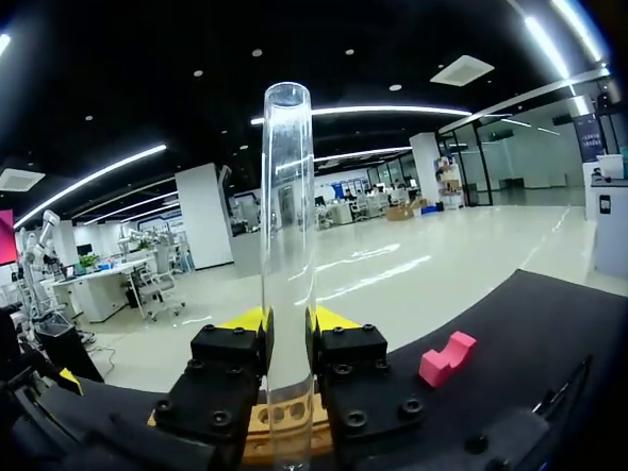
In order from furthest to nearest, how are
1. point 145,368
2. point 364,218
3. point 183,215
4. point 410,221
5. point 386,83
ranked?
point 364,218
point 410,221
point 183,215
point 386,83
point 145,368

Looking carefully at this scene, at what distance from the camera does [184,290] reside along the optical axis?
3321mm

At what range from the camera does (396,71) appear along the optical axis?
2.808m

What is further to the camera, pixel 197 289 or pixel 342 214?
pixel 342 214

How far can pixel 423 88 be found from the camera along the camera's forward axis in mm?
3300

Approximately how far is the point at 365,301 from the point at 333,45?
10.375 ft

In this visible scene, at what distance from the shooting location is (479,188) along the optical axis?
180.48 inches

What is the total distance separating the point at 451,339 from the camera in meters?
0.261

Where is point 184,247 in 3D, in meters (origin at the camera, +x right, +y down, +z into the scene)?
(-3.062, 0.306, 4.732)

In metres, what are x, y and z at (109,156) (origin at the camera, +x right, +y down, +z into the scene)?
(-3.511, -1.339, 2.486)

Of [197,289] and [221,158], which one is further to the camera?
[221,158]

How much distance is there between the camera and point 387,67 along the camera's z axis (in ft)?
8.864

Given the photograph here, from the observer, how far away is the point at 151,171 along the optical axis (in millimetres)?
3974

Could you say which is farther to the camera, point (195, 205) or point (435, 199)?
point (435, 199)

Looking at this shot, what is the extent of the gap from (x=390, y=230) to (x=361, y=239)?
2.808 ft

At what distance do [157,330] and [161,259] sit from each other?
1086mm

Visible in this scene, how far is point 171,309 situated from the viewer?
2451 mm

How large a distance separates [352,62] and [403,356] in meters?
3.572

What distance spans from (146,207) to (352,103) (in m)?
5.591

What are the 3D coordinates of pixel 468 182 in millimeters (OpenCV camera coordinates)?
(4195, -1361, 4884)

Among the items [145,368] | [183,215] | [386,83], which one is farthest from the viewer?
[183,215]

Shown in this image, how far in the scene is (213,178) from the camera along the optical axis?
4.578 meters

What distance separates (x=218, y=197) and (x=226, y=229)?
73.6cm
